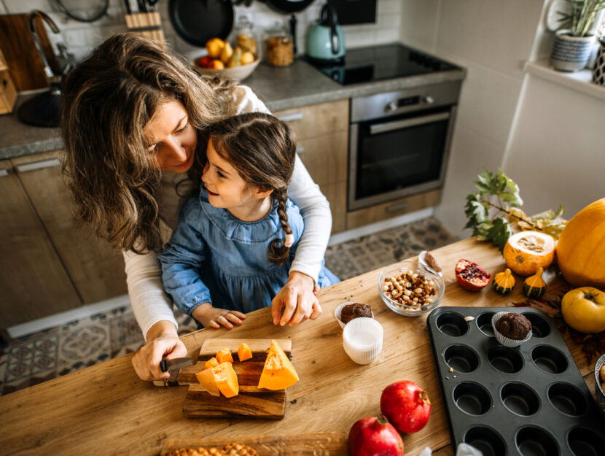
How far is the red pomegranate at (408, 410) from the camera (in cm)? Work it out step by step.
Edge pixels: (405, 380), (405, 434)
Physical size ≈ 9.6 cm
Size in pixels = 434 - 380 = 54 px
Focal length ≈ 400 px
Depth = focal length × physical size / size in pixels = 400 × 9.6 / 54 = 71.1 cm
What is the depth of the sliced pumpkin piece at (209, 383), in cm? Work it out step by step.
Edge pixels: (209, 367), (216, 396)
Physical size ≈ 5.7 cm
Size in pixels = √((216 - 209)² + (396 - 367)²) = 30 px
Depth = focal length × physical size / size in pixels = 400 × 5.7 / 30 = 76.0 cm
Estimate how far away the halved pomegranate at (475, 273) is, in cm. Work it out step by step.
Edge pixels: (457, 262), (486, 286)
Physical size ≈ 9.4 cm
Size in pixels = √((486 - 457)² + (286 - 262)²) = 38 px
Depth = focal length × physical size / size in pixels = 400 × 9.4 / 38 = 98.9 cm
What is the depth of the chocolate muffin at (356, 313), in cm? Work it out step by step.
Edge pixels: (340, 315), (370, 308)
Physical size ≈ 7.3 cm
Size in pixels = √((370 - 340)² + (315 - 308)²) = 31 px
Depth = focal length × physical size / size in pixels = 400 × 7.3 / 31 = 94.2 cm
